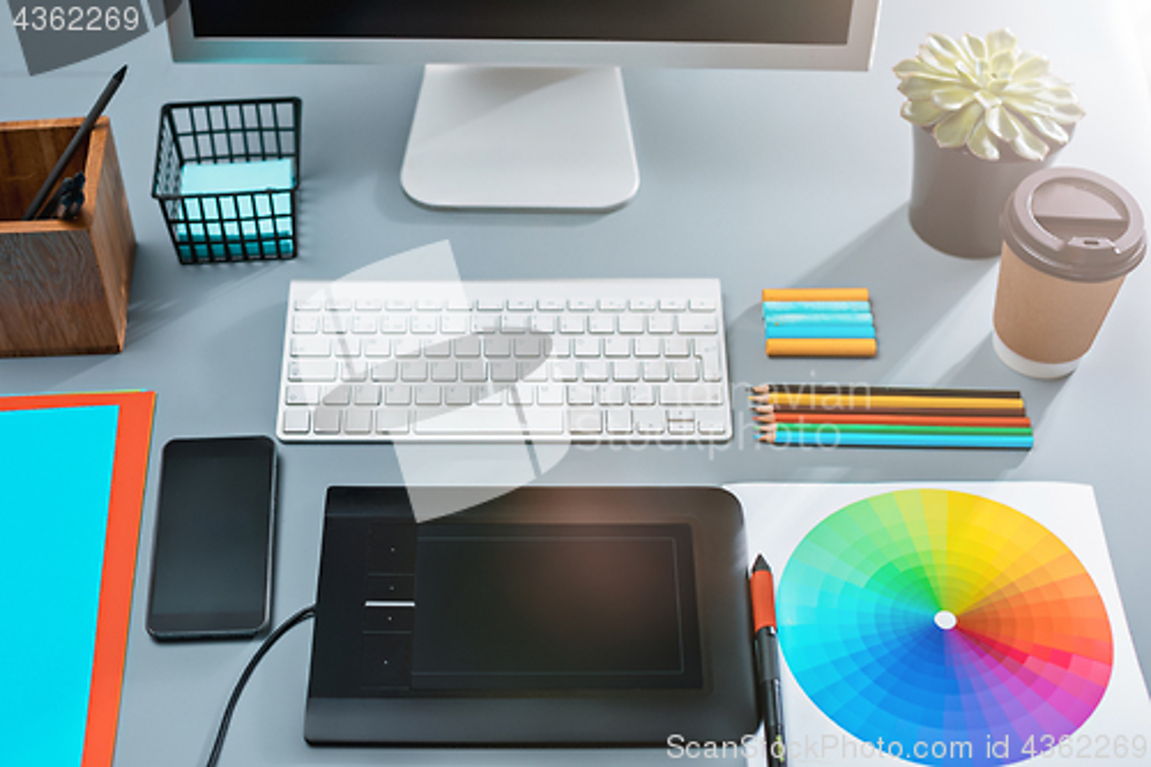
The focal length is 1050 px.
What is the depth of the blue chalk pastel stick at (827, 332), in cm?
89.6
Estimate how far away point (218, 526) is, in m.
0.771
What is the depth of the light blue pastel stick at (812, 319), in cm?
90.3
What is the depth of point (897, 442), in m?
0.842
